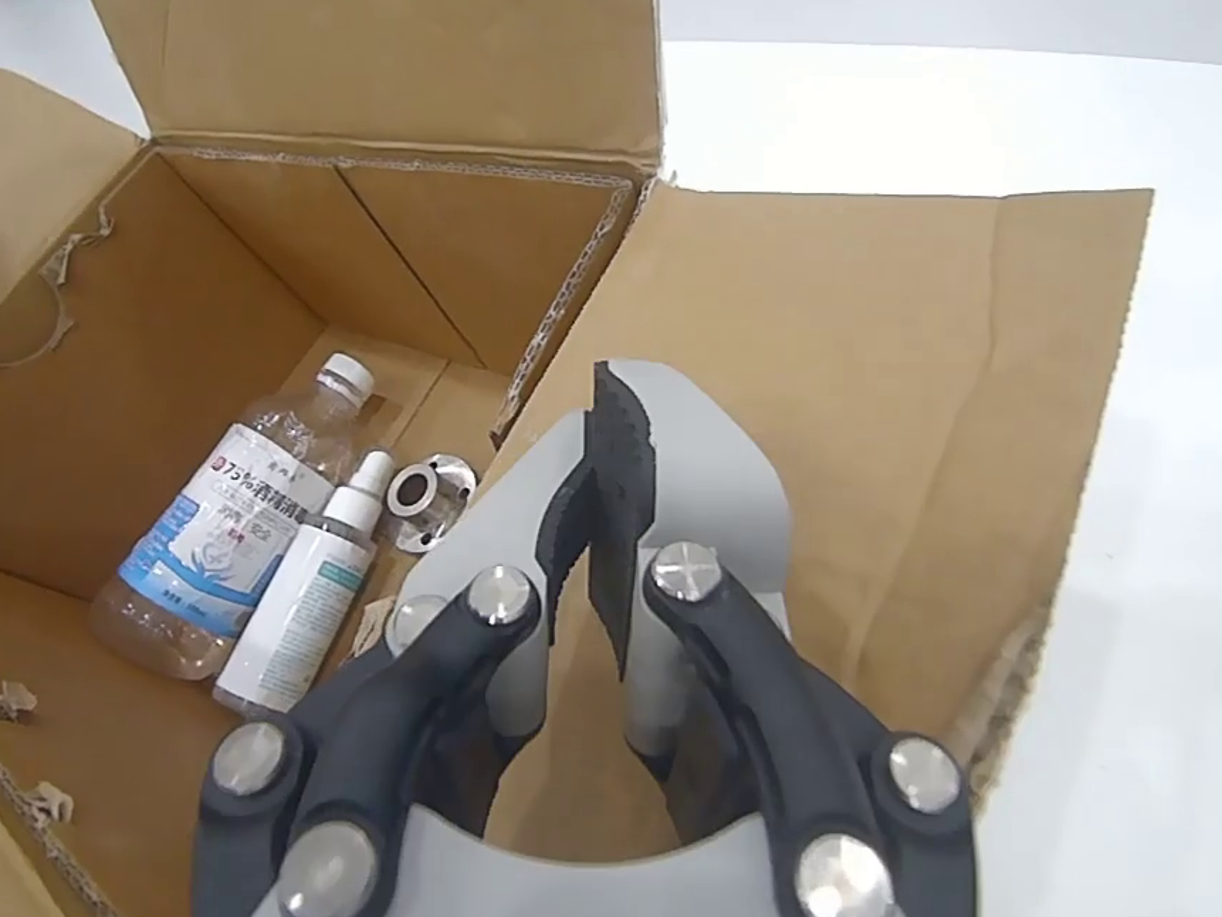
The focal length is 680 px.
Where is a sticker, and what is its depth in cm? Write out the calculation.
Location: (207, 558)
Endpoints: (173, 611), (280, 447)
Size in pixels = sqrt((280 - 173)^2 + (611 - 447)^2) = 196 px
True size ≈ 8.8 cm
Distance = focal length * true size / size in pixels = 680 * 8.8 / 196 = 30.5 cm
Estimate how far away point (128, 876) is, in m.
0.164
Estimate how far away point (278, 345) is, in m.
0.437
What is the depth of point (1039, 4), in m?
1.232
